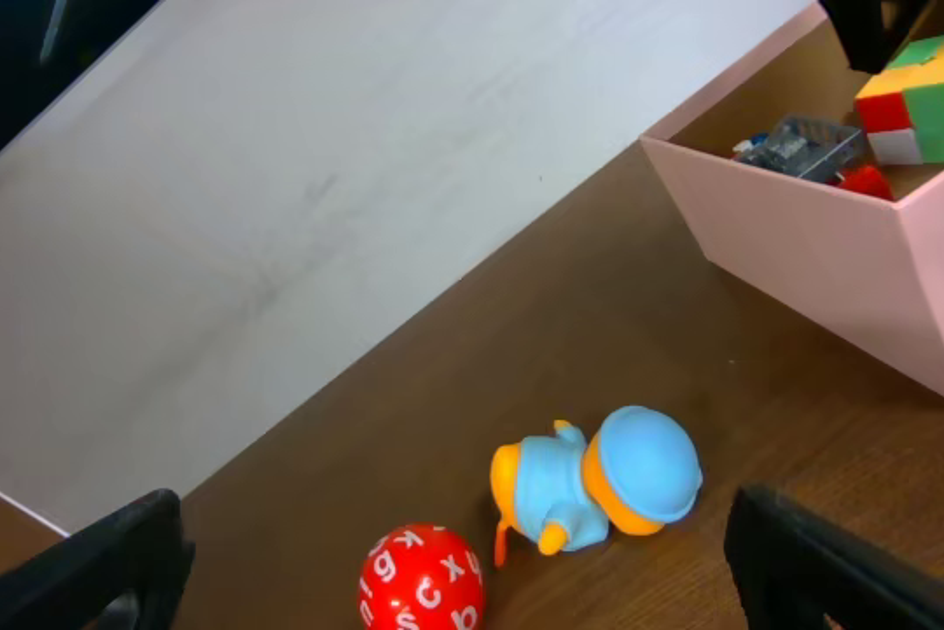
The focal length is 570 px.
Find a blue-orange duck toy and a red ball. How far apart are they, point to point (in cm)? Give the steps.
Blue-orange duck toy: pixel (572, 487), depth ≈ 27.6 cm
Red ball: pixel (420, 574), depth ≈ 26.5 cm
Gap across the image ≈ 8.3 cm
Depth gap = 27.6 - 26.5 = 1.1 cm
Straight-line distance = √(gap across the image² + depth gap²) = √(8.3² + 1.1²) = 8.4 cm
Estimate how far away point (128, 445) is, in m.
0.655
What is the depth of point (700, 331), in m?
0.347
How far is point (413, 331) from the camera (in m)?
0.619
